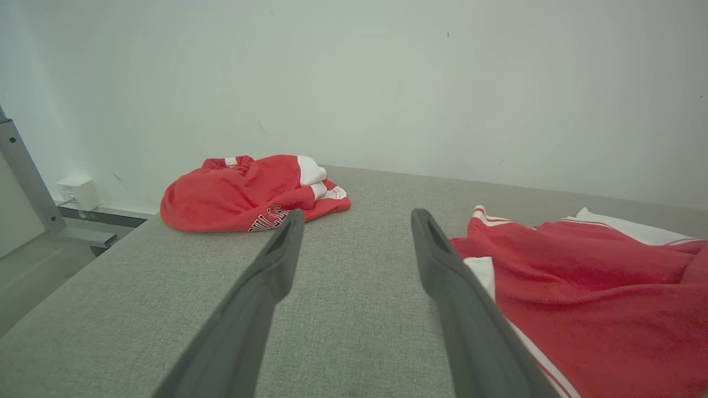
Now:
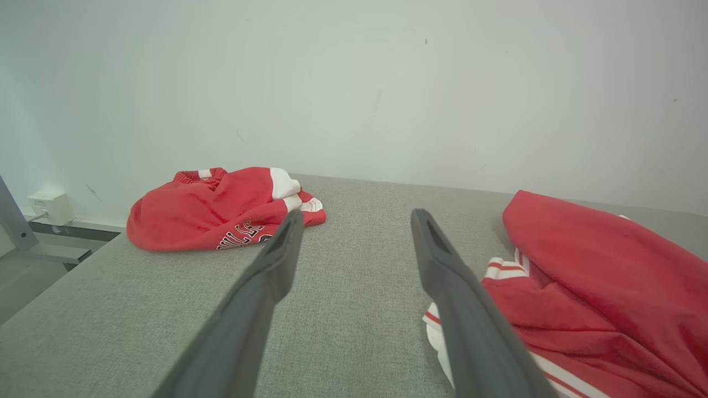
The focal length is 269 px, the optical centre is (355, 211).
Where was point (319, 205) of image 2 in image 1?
[343, 193]
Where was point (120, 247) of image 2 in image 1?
[155, 228]
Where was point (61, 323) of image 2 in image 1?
[105, 295]
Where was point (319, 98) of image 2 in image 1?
[341, 89]
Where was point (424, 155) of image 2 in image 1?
[443, 147]
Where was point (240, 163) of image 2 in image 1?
[261, 153]
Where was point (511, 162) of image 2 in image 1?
[531, 156]
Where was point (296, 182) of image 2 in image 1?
[323, 170]
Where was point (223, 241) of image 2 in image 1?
[255, 223]
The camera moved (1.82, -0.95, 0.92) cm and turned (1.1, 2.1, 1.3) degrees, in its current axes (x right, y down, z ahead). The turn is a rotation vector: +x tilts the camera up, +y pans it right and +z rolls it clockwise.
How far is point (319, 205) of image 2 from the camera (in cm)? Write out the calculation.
In image 1: (343, 193)
Lens distortion: small
Without the rotation = (343, 193) rotated by (-1.1, -2.1, -1.3) degrees = (333, 199)
Parallax in x = 333 - 319 = 14 px
Pixels from centre = 333 - 355 = -22 px
Depth = (focal length × move right - pixels from centre × move ahead) / parallax = (269 × 1.82 - (-22) × 0.92) / 14 = (489.58 - (-20.24)) / 14 = 509.82 / 14 = 36.4 cm
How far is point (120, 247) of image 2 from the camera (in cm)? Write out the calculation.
In image 1: (155, 228)
Lens distortion: too large to triangulate
Estimated depth ≈ 30.3 cm
